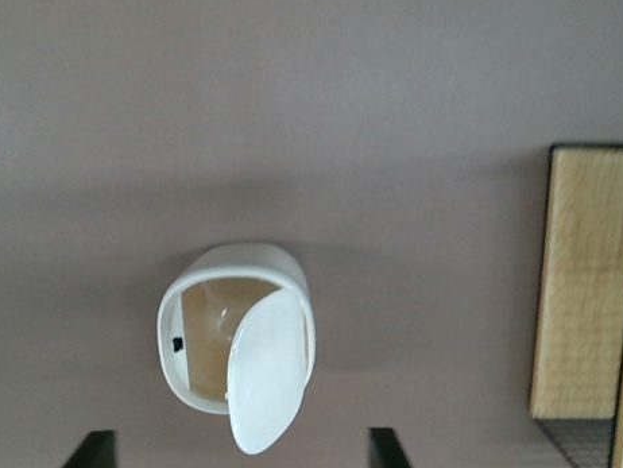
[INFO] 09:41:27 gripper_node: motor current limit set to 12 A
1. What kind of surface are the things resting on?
A plain, smooth greyish-brown surface
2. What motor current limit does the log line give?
12 A
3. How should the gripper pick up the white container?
Grip it gently by its outer sides and avoid knocking the tilted lid.
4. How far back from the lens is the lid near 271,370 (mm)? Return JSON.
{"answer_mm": 434}
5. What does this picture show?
A white round container with its oval lid tilted open sits on a plain greyish surface, with a light wooden object at the right edge and two dark gripper tips at the bottom.
